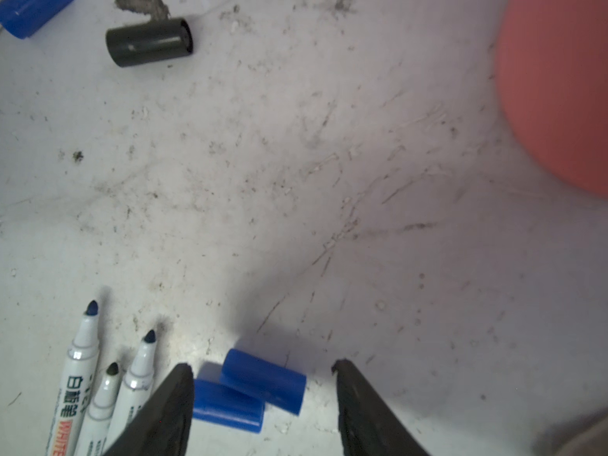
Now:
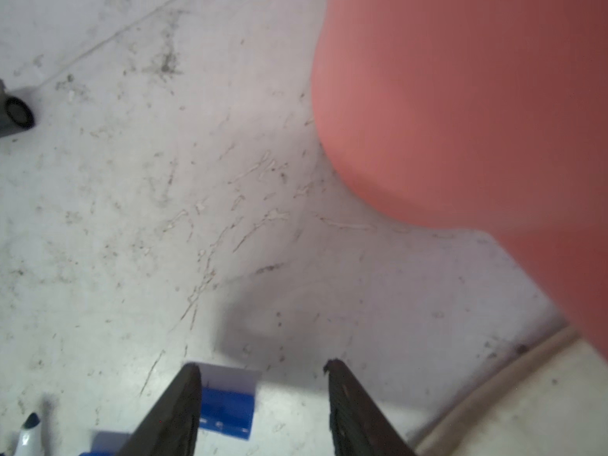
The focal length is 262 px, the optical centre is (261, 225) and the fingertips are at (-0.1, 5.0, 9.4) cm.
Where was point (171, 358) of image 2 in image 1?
[295, 302]
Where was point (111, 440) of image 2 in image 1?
[217, 372]
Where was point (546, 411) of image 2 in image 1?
out of view
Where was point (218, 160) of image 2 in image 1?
[381, 107]
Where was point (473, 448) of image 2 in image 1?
out of view
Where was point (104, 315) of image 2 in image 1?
[232, 249]
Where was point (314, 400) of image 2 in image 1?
[447, 372]
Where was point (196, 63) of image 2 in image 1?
[374, 3]
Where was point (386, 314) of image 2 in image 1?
[550, 295]
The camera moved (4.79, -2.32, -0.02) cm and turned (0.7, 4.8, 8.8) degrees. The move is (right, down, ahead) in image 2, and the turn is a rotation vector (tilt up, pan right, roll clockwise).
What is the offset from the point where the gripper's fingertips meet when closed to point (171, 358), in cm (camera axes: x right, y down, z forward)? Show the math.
In image 1: (295, 302)
Lens distortion: small
With the camera's turn undone = (295, 302) rotated by (-0.7, -4.8, -8.8) degrees = (285, 300)
Parallax in x = 285 − 171 = 114 px
Pixels from centre = 285 − 261 = 24 px
Depth = (focal length × move right − pixels from centre × move ahead) ÷ parallax = (262 × 4.79 − 24 × (-0.02)) ÷ 114 = (1254.98 − (-0.48)) ÷ 114 = 1255.46 ÷ 114 = 11.0 cm
Right of the camera ≈ -3.7 cm
Down from the camera ≈ 5.3 cm
Offset = (right, down, depth) − fingertips = (-3.7, 5.3, 11.0) − (-0.1, 5.0, 9.4) = (-3.6, 0.3, 1.6) cm
Between the fingers? maybe
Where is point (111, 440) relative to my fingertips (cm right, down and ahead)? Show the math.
In image 1: (217, 372)
Lens distortion: small
With the camera's turn undone = (217, 372) rotated by (-0.7, -4.8, -8.8) degrees = (218, 385)
Parallax in x = 218 − 111 = 107 px
Pixels from centre = 218 − 261 = -43 px
Depth = (focal length × move right − pixels from centre × move ahead) ÷ parallax = (262 × 4.79 − (-43) × (-0.02)) ÷ 107 = (1254.98 − 0.86) ÷ 107 = 1254.12 ÷ 107 = 11.7 cm
Right of the camera ≈ -6.7 cm
Down from the camera ≈ 9.0 cm
Offset = (right, down, depth) − fingertips = (-6.7, 9.0, 11.7) − (-0.1, 5.0, 9.4) = (-6.6, 4.0, 2.3) cm
Between the fingers? no
